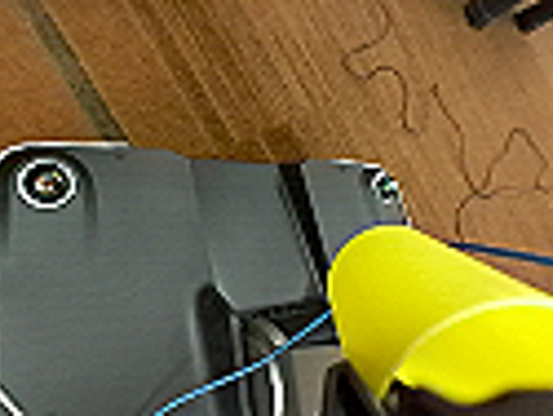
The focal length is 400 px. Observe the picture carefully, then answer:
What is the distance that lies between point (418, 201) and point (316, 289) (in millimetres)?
760

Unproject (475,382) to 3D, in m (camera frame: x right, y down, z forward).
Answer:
(0.069, 0.061, 0.138)

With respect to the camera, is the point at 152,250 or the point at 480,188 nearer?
the point at 152,250

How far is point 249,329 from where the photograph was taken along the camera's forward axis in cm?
42.9

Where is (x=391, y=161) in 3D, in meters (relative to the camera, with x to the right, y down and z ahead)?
(0.358, -0.145, 1.239)

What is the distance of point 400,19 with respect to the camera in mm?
1483

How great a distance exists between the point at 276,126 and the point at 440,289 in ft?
3.049

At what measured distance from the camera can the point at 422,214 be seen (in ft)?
4.142

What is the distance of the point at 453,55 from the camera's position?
163.8 cm

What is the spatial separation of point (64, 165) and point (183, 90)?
1.645 feet

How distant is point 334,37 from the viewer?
4.081 ft

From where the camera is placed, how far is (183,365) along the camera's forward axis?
436 mm

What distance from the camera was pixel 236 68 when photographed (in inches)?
39.52

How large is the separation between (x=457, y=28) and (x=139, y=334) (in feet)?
6.029

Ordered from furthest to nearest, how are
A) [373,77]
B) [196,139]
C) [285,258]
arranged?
[373,77] > [196,139] > [285,258]

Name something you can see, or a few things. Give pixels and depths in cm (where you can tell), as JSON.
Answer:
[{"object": "thin blue cable", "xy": [249, 369]}, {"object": "yellow bowl", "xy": [457, 320], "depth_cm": 11.5}]

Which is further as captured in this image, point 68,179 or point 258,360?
point 68,179

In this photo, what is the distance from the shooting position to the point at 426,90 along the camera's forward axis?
1457 millimetres
